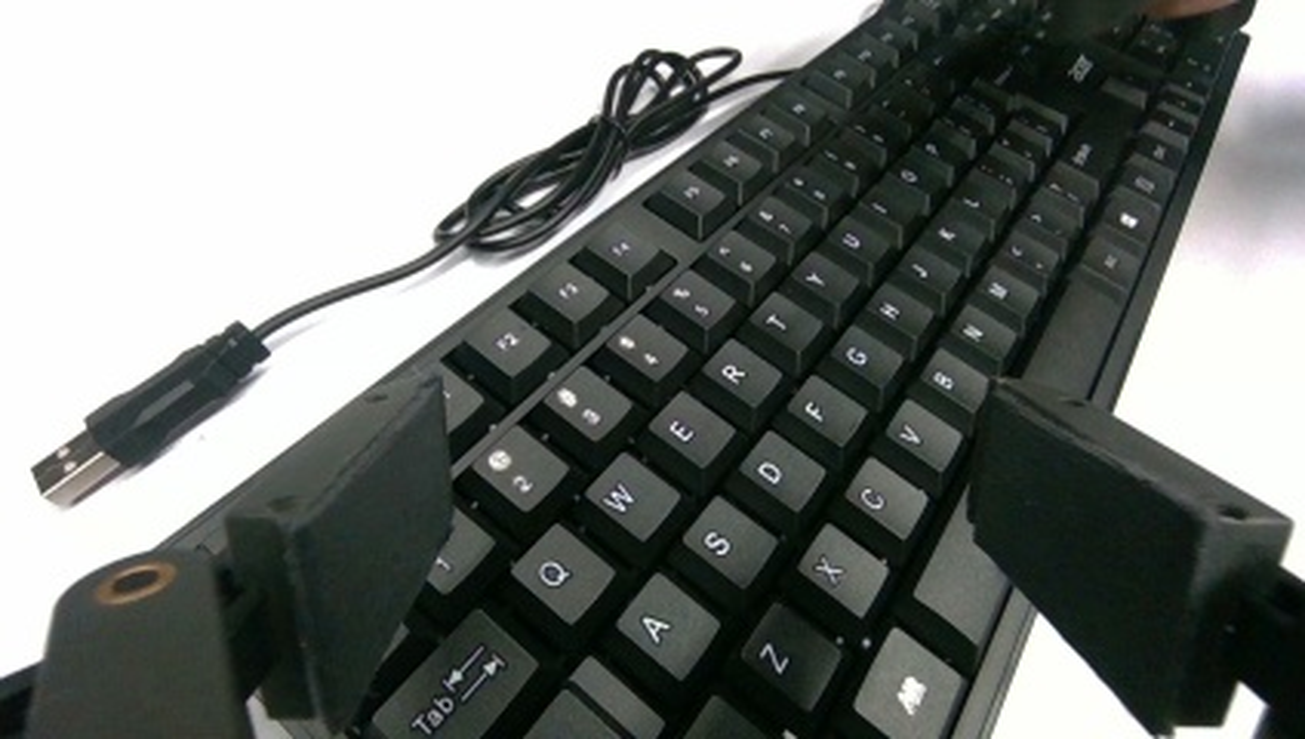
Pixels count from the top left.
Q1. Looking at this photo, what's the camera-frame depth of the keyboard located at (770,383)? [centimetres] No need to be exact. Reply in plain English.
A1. The z-distance from the camera to the keyboard located at (770,383) is 14 centimetres.

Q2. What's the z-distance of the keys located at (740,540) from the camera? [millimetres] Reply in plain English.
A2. Seen from the camera, the keys located at (740,540) lies at a depth of 123 millimetres.

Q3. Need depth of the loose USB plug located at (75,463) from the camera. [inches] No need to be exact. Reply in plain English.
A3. The range from the camera to the loose USB plug located at (75,463) is 5 inches.

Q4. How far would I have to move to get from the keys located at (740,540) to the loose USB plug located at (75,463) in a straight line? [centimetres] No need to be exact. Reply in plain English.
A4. From the keys located at (740,540) to the loose USB plug located at (75,463) it is 13 centimetres.

